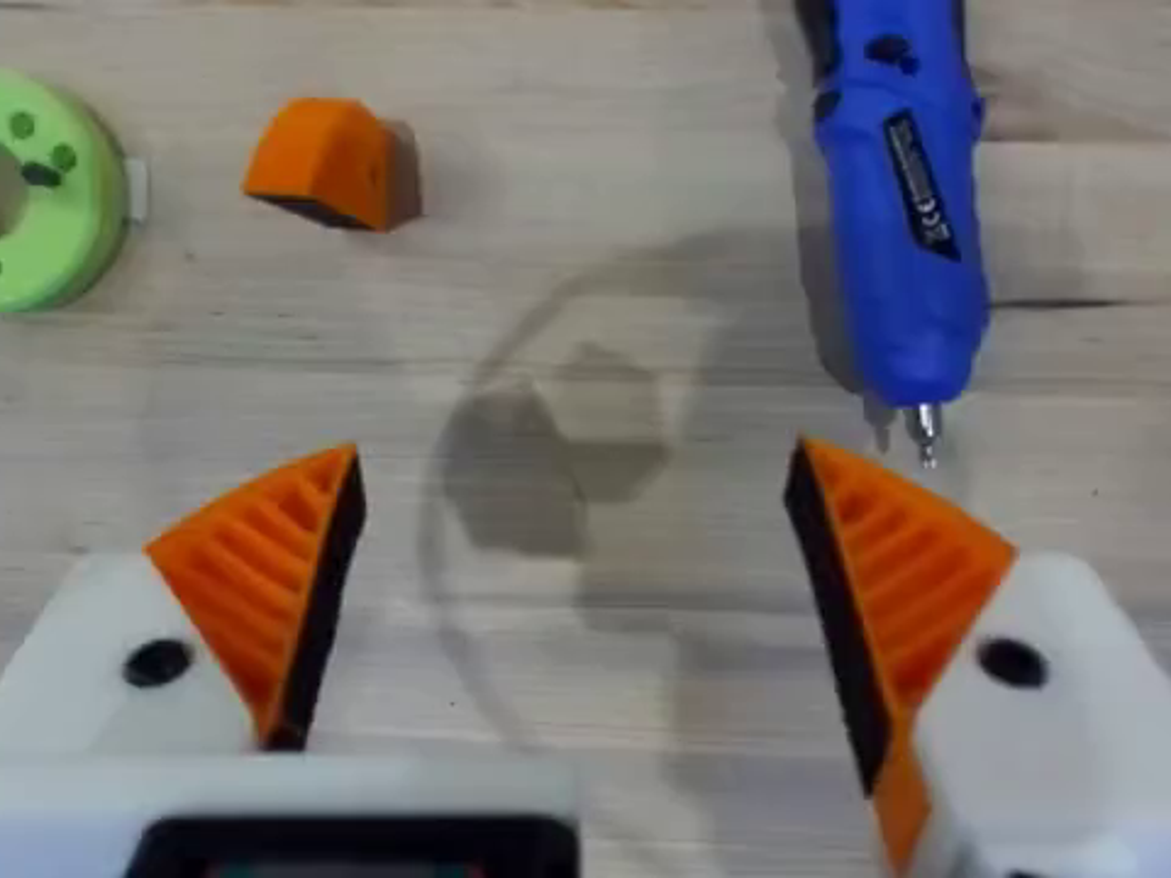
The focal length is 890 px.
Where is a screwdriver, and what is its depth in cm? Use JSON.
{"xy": [901, 110], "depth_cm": 28.5}
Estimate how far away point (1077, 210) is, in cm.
32.5
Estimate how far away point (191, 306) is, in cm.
34.6
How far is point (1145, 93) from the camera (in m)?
0.320
